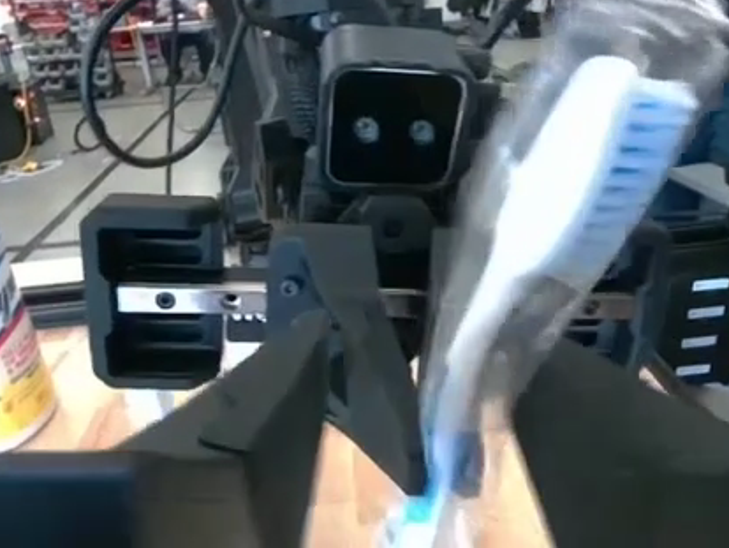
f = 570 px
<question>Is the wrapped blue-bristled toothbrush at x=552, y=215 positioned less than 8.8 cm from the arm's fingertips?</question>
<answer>Yes</answer>
